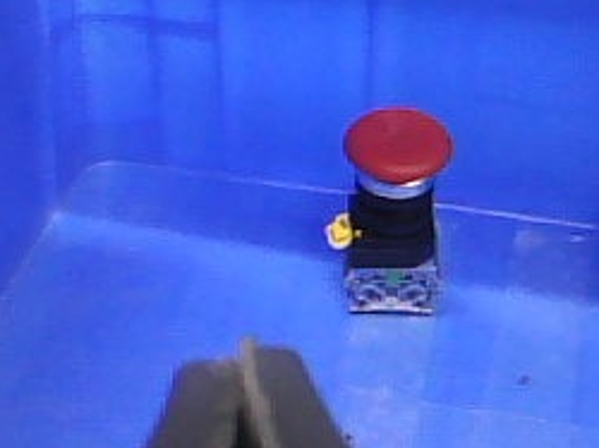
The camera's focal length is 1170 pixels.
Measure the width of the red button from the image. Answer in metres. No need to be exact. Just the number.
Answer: 0.04
